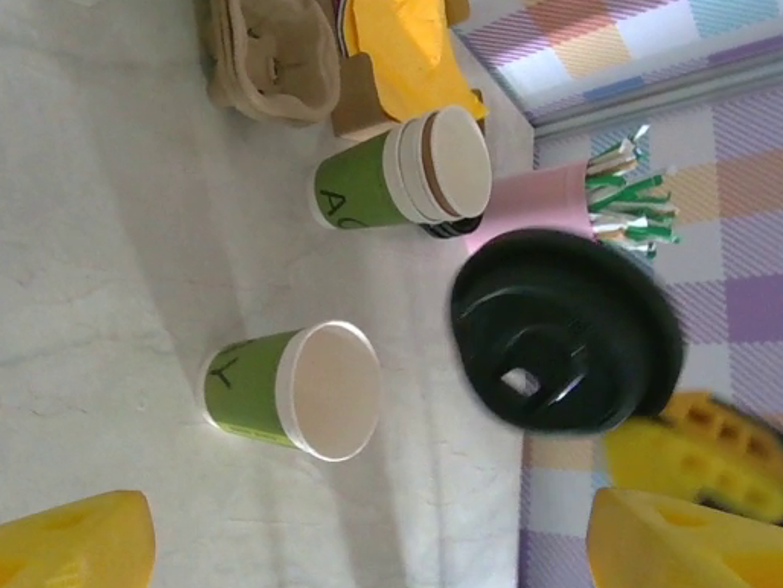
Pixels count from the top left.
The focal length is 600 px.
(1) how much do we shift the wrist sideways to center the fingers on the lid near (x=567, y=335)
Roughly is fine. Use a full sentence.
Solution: Measured sideways from the fingers, the position of the lid near (x=567, y=335) is 7 cm to the right.
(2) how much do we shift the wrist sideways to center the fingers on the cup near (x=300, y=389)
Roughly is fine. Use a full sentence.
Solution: Measured sideways from the fingers, the position of the cup near (x=300, y=389) is 4 cm to the left.
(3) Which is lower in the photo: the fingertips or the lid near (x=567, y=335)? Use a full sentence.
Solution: The fingertips are lower in the photo.
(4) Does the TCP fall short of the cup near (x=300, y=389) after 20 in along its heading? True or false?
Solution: False
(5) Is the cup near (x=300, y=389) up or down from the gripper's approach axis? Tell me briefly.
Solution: The gripper should go down.
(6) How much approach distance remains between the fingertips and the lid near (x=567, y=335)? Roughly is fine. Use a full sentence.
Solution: Moving straight along its axis, the tool tip reaches the level of the lid near (x=567, y=335) after 10 cm.
